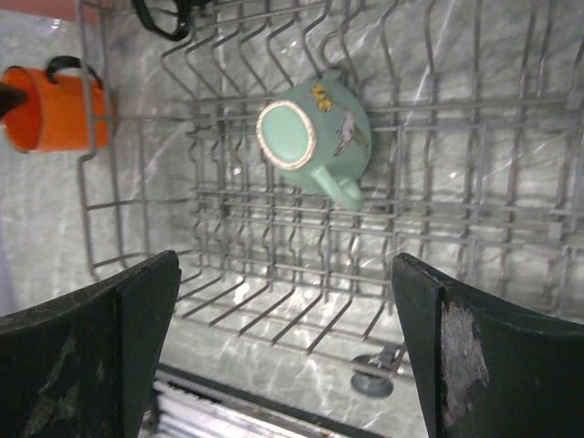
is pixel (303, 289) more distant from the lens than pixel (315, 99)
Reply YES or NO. YES
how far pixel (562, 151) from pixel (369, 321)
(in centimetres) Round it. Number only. 20
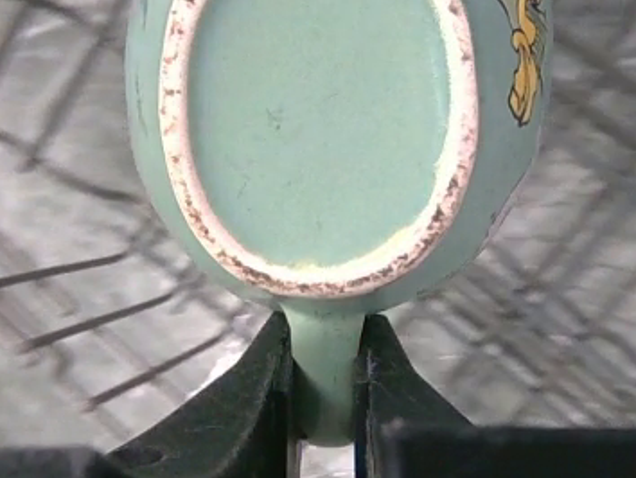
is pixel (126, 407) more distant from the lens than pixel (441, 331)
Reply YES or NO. YES
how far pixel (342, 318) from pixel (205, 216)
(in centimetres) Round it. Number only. 3
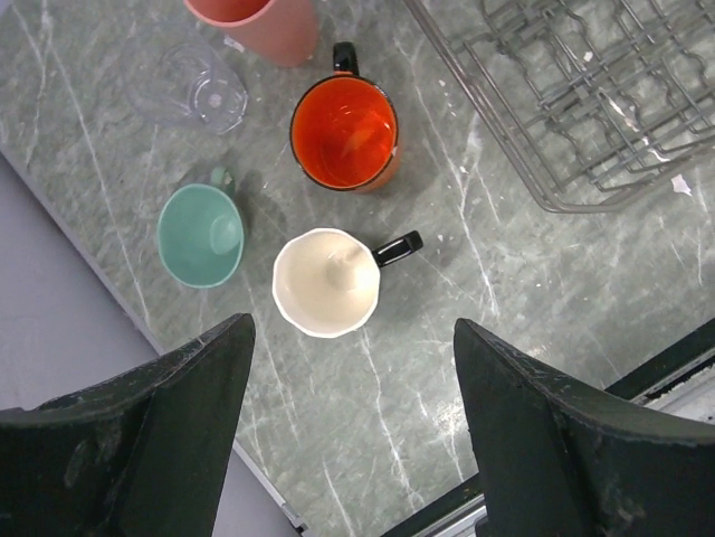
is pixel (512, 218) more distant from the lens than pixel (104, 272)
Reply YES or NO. NO
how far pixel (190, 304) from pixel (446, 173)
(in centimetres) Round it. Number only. 30
